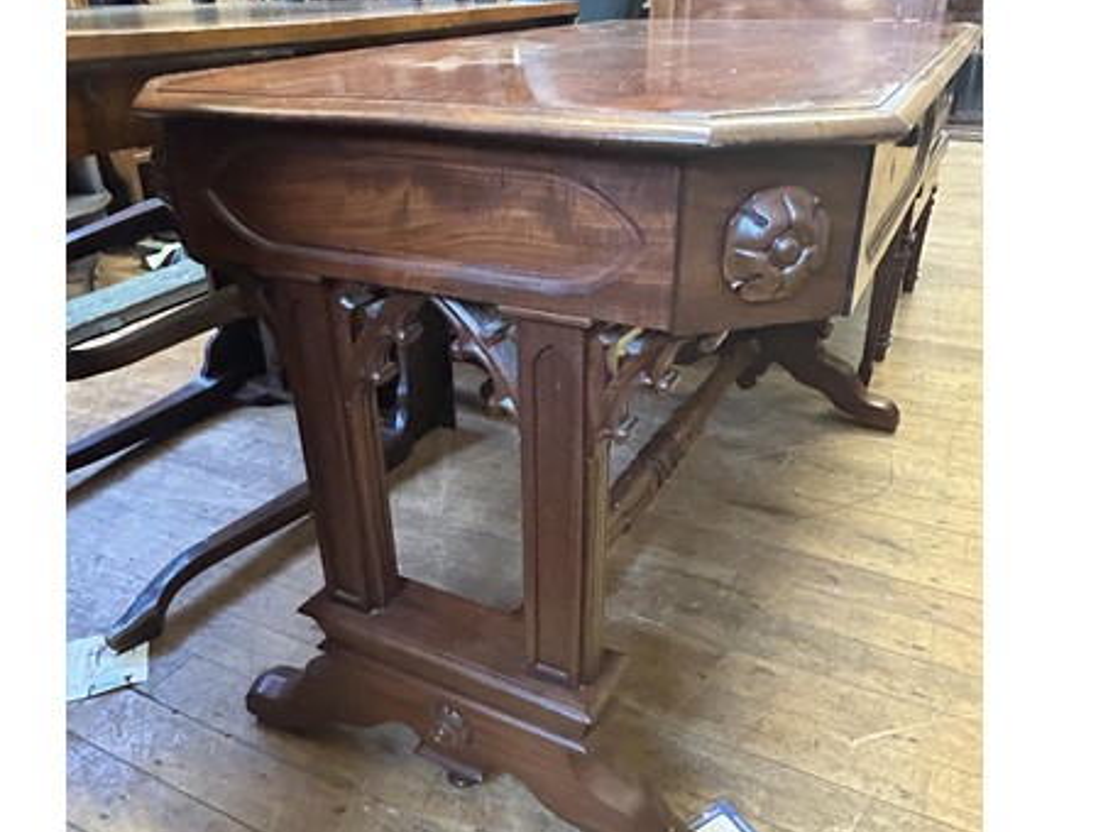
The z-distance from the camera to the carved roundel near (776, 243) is 0.972 metres.
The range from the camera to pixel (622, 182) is 0.979 metres.
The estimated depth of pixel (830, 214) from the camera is 0.990 metres.
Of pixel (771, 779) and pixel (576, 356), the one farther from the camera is pixel (771, 779).
